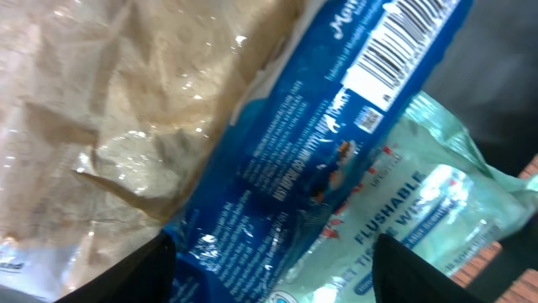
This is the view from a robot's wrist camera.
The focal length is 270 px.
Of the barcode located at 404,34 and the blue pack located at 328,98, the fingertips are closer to the blue pack.
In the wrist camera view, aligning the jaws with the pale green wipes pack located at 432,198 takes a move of two inches right and one inch up.
